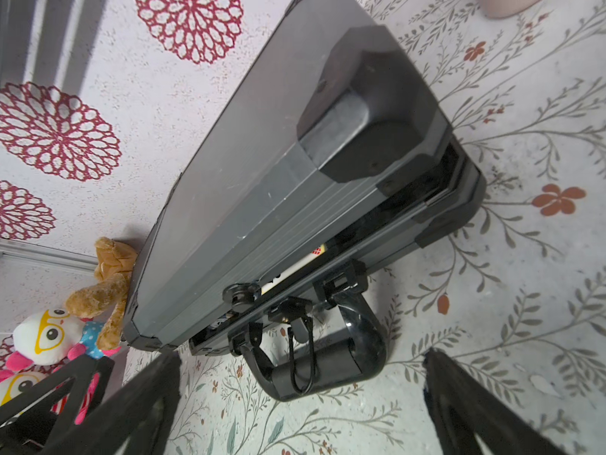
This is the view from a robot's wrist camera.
[request] For the spot at pixel (371, 255) and the thicker dark-grey case at pixel (257, 165), how much farther from the camera is the first? In cm, please. Leave out the unit.
[reply] 3
[request] Looking at this photo, what's the depth of the black handle at pixel (320, 366)? In cm, please. Leave out the unit.
[reply] 19
[request] what is distance between the spot at pixel (437, 155) and the spot at pixel (452, 170)
In cm, please. Leave out the unit.
[reply] 3
[request] Note to self: check how much farther the spot at pixel (69, 165) is from the camera than the spot at pixel (320, 328). In cm, please. Leave out the unit.
[reply] 34
[request] From this vantage point, how far off is the spot at pixel (437, 155)? In cm, please. Leave out the unit.
[reply] 11
[request] Depth to the spot at pixel (537, 393), please. In cm, please. Leave out the unit.
[reply] 12
[request] Does the spot at pixel (452, 433) lie beyond 20 cm of the camera?
[reply] No.
[request] the spot at pixel (452, 170) further than 31 cm from cam
[reply] No.
